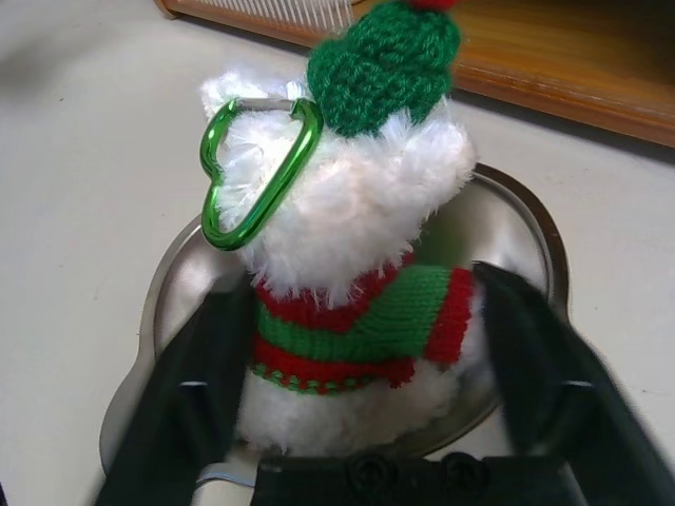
- If I'm looking through this camera, how far away is point (63, 373)?
- about 19.0 centimeters
- From the camera, how far is point (229, 164)?
- about 9.2 centimeters
- What is the depth value of point (456, 410)?
- about 11.3 centimeters
- How far off is point (669, 155) from whoever took this picture?
- about 17.2 centimeters
